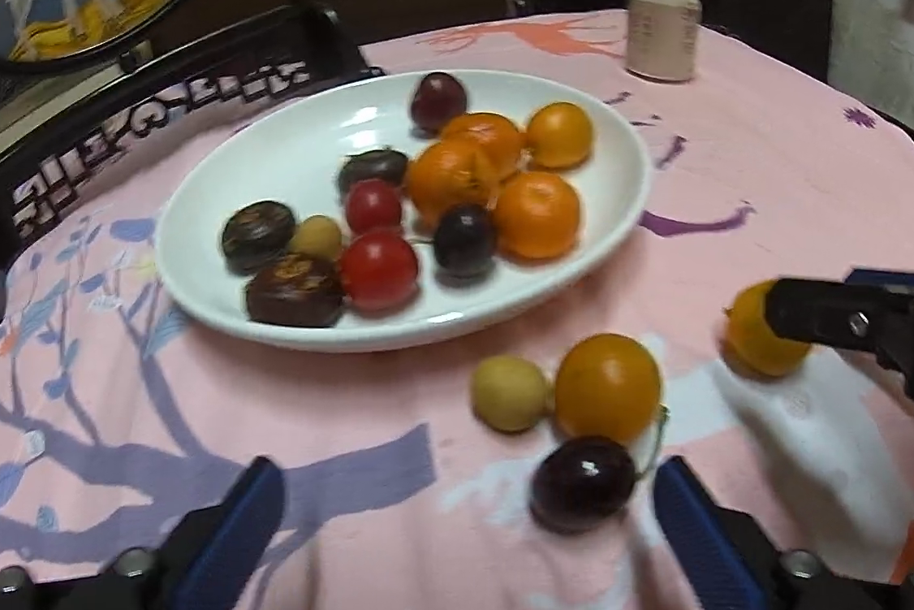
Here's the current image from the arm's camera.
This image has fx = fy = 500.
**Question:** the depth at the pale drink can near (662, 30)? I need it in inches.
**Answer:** 13.4 in

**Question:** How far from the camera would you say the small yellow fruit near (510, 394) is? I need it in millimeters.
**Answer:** 153 mm

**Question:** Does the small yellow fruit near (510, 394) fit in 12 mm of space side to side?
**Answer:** no

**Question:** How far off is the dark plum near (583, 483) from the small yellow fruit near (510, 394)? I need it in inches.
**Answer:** 1.5 in

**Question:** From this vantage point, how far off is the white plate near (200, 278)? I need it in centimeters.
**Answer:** 20.9 cm

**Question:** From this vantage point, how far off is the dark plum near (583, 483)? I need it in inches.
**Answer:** 5.0 in

